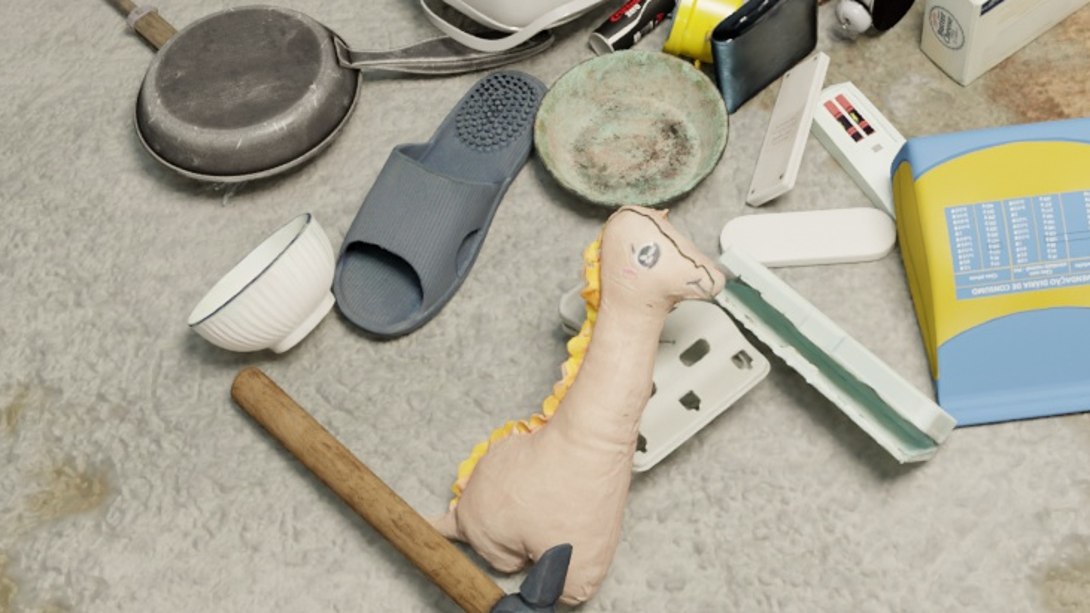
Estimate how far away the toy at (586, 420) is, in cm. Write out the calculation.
Edges: (691, 241), (500, 573)
Physical size: about 25.4 cm
Size in pixels = sqrt((691 - 500)^2 + (573 - 241)^2) = 383 px
Focal length: about 1370 px
Depth = focal length * physical size / size in pixels = 1370 * 25.4 / 383 = 90.9 cm
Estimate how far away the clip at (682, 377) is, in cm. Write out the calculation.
Edges: (576, 285), (693, 436)
Physical size: about 13.8 cm
Size in pixels = sqrt((693 - 576)^2 + (436 - 285)^2) = 191 px
Depth = focal length * physical size / size in pixels = 1370 * 13.8 / 191 = 99.0 cm
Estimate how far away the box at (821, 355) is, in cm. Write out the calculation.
Edges: (720, 261), (938, 449)
Physical size: about 20.5 cm
Size in pixels = sqrt((938 - 720)^2 + (449 - 261)^2) = 288 px
Depth = focal length * physical size / size in pixels = 1370 * 20.5 / 288 = 97.5 cm
